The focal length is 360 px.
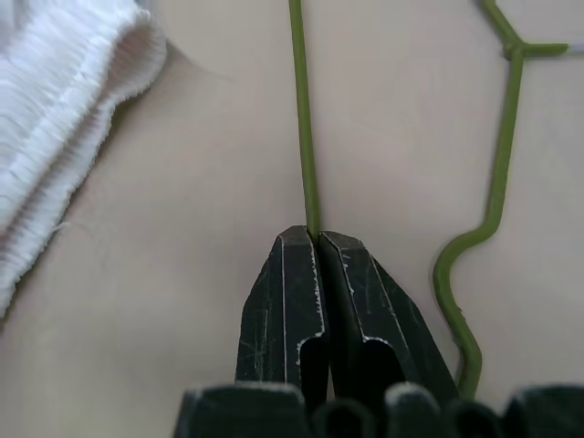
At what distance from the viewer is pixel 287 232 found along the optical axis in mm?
93

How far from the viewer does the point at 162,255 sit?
107mm

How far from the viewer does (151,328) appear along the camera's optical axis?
0.325ft

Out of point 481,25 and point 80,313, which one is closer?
point 80,313

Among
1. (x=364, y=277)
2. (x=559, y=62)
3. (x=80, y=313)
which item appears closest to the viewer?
(x=364, y=277)

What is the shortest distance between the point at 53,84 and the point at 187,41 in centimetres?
4.8

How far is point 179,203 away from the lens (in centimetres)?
11.2

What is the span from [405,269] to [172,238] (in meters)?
0.07

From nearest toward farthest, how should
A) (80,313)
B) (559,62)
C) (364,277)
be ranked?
1. (364,277)
2. (80,313)
3. (559,62)

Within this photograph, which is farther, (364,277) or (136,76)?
(136,76)

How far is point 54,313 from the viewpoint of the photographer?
99mm

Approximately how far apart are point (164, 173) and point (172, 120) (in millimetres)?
20

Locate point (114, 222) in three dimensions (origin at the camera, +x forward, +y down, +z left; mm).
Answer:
(109, 1, 52)

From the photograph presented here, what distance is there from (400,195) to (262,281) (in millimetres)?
61

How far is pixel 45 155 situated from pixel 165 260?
0.155 ft

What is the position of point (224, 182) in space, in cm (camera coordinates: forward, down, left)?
(11.4, -1.1, 1.9)

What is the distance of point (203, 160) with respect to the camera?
0.384ft

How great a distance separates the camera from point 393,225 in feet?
0.36

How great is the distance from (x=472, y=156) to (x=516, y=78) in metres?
0.04

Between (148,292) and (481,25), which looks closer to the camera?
(148,292)

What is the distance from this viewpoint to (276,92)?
0.12 meters

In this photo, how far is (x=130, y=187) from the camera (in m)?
0.11

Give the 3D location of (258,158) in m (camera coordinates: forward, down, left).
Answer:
(0.116, -0.019, 0.009)
